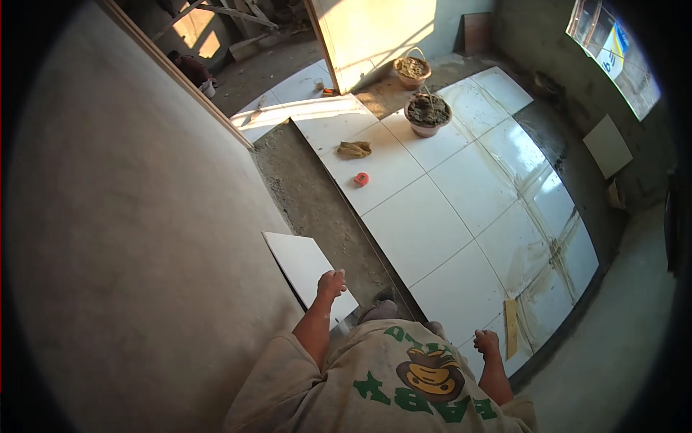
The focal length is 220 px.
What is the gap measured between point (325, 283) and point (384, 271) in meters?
0.727

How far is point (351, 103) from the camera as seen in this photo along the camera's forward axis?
1.522 m

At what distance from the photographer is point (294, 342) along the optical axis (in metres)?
0.321

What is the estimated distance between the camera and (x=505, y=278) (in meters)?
1.059

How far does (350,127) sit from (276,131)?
0.626m

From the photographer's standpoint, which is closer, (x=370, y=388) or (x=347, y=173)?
(x=370, y=388)

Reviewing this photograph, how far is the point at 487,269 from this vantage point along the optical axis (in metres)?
1.107

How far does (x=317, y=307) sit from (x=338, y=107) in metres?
1.522

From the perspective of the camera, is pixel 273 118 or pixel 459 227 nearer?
pixel 459 227

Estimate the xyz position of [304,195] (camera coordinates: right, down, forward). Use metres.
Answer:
(-0.280, -0.172, 1.469)

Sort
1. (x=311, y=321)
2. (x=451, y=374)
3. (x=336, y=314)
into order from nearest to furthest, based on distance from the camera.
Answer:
(x=451, y=374), (x=311, y=321), (x=336, y=314)

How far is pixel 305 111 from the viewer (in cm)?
160.5

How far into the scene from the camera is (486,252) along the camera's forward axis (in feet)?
3.704

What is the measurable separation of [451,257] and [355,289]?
59.5cm

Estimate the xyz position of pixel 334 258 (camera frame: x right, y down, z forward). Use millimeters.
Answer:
(-68, 228, 1343)

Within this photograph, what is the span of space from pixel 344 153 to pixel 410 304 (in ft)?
3.369

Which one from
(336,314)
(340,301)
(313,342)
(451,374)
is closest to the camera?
(451,374)

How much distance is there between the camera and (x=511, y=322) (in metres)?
0.978

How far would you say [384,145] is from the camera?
4.576 ft

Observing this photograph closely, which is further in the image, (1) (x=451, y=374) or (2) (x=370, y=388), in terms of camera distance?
(1) (x=451, y=374)

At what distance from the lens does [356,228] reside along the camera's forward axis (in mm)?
1343

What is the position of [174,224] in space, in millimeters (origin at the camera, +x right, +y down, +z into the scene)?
(-417, 8, 424)

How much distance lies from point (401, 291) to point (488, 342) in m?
0.736
